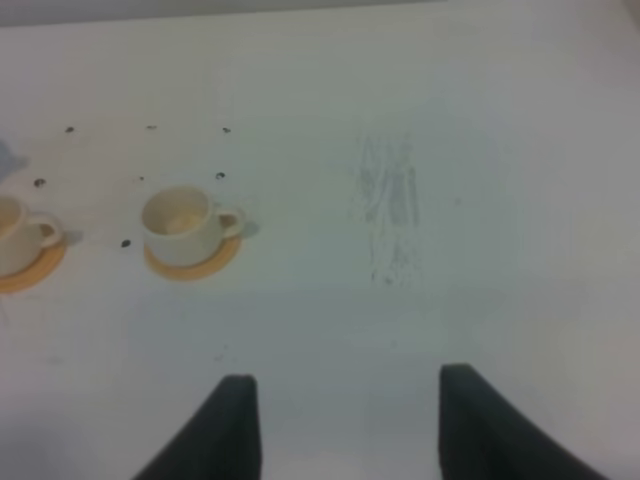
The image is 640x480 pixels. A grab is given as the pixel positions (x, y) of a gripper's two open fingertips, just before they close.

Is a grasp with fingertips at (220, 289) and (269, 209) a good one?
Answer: No

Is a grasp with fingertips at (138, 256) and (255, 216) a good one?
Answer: Yes

